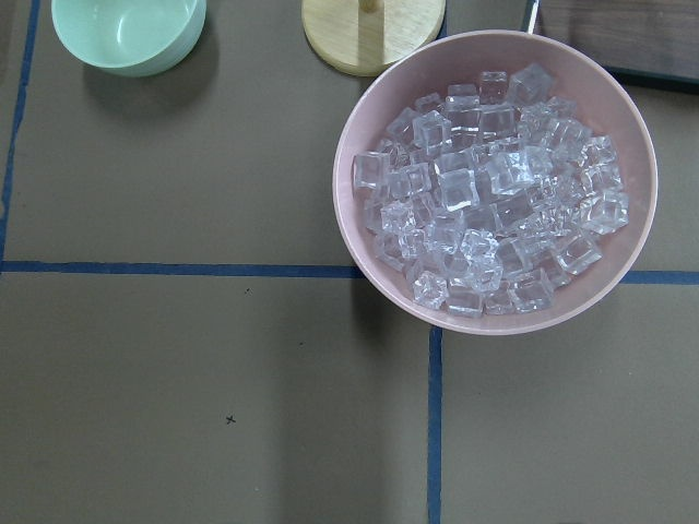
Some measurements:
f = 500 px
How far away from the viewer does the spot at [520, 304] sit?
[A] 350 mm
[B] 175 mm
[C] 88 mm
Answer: A
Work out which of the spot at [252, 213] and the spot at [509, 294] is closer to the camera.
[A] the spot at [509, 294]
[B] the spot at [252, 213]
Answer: A
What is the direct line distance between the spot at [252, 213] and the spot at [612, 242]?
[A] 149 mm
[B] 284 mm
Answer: B
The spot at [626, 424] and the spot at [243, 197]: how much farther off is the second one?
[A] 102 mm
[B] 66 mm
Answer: B
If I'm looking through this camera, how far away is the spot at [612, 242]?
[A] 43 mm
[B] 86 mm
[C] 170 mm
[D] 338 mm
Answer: D
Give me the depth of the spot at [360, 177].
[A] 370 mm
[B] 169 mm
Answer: A
